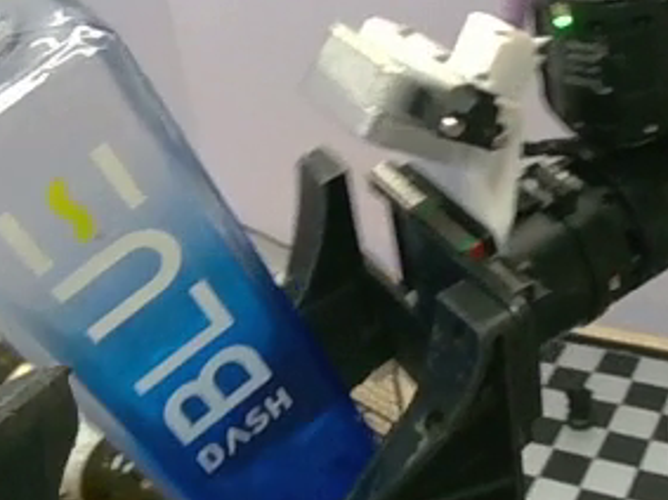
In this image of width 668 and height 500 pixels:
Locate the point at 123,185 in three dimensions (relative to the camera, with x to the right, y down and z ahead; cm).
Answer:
(-4.6, -1.5, 23.1)

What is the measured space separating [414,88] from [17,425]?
17.5cm

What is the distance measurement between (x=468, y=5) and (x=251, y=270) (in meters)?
0.72

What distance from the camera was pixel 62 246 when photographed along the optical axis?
0.759 ft

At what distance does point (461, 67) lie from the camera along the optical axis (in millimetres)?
282

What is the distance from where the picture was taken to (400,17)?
0.98m

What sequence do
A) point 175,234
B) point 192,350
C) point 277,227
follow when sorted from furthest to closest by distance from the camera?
point 277,227 > point 192,350 > point 175,234

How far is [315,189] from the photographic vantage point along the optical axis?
356mm

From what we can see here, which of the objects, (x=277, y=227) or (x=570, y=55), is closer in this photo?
(x=570, y=55)

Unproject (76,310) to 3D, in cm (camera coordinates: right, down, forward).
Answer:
(-5.9, 1.4, 24.3)

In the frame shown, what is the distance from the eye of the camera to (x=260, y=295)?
0.27 m

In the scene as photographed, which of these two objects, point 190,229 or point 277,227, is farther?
point 277,227

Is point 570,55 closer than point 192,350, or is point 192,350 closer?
point 192,350

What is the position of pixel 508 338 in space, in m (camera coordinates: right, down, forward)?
(0.051, 0.026, 0.293)

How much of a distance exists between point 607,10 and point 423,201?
0.08 metres

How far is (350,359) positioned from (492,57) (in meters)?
0.15

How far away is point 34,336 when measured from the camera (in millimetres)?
245

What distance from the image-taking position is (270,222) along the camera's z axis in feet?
3.98

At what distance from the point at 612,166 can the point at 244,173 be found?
0.88 meters

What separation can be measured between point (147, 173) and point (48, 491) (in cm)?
10.3

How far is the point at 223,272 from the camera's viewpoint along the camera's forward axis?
0.850 feet

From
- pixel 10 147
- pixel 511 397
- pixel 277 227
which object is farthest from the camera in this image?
pixel 277 227

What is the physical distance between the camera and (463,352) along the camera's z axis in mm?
297
